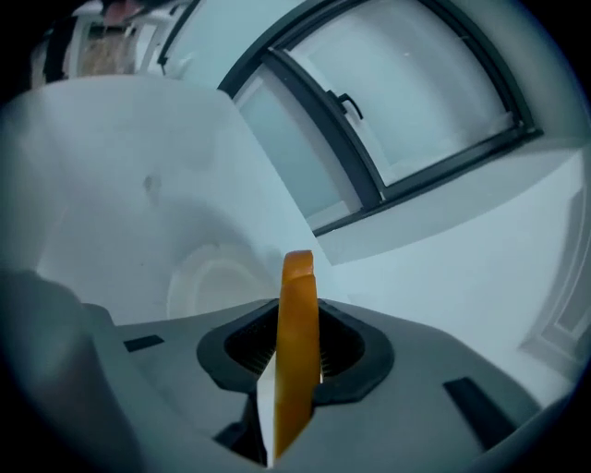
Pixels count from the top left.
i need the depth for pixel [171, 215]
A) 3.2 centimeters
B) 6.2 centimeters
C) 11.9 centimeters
C
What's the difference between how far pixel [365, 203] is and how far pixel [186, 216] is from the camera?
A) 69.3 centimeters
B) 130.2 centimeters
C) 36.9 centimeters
C
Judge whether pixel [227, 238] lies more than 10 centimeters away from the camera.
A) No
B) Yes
B
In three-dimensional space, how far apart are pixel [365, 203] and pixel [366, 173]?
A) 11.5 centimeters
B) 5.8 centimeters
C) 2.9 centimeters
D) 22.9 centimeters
A
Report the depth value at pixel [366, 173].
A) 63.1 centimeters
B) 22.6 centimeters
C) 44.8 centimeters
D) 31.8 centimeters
C
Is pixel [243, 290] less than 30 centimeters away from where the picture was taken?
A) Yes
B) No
A
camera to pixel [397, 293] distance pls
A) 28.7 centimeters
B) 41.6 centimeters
A
